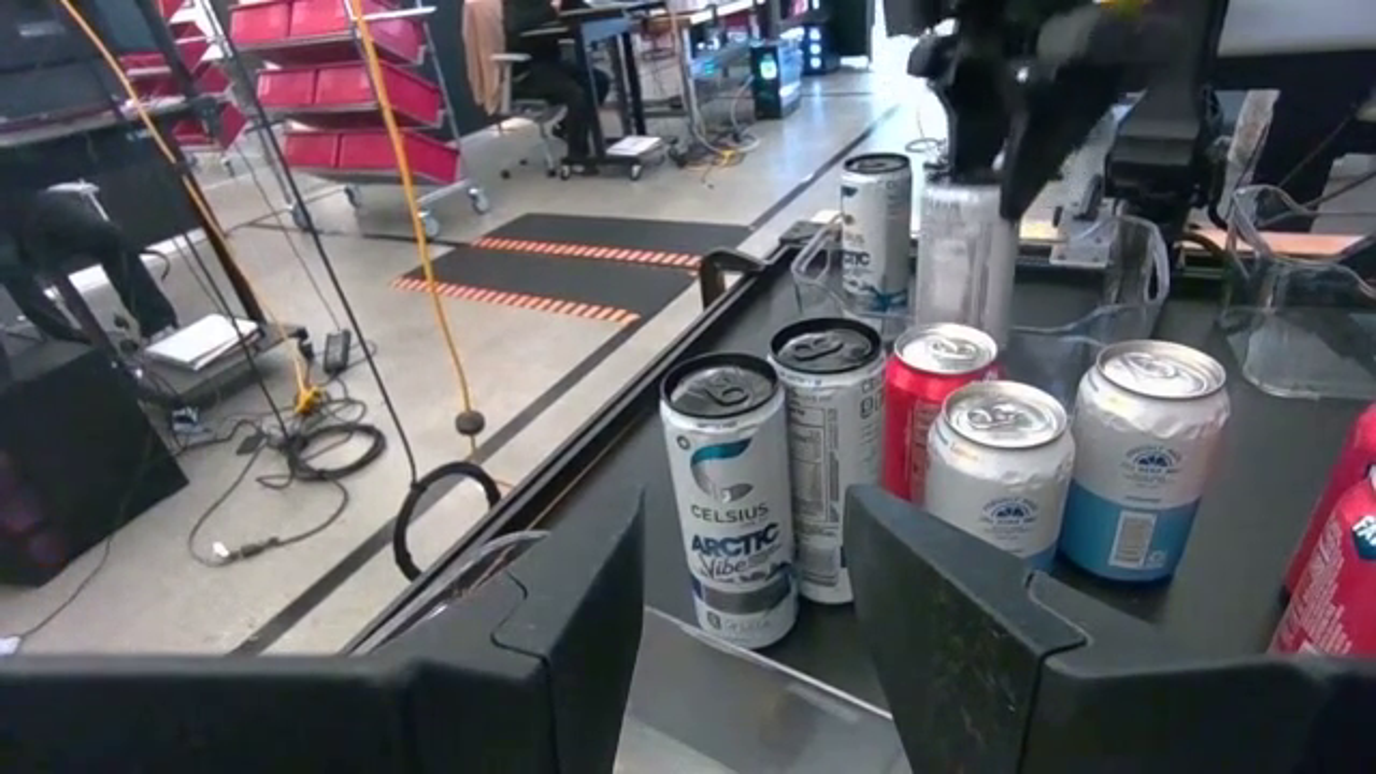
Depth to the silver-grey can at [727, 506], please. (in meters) 0.316 meters
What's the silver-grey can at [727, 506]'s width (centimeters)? 5.4 centimeters
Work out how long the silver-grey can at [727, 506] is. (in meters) 0.153 meters
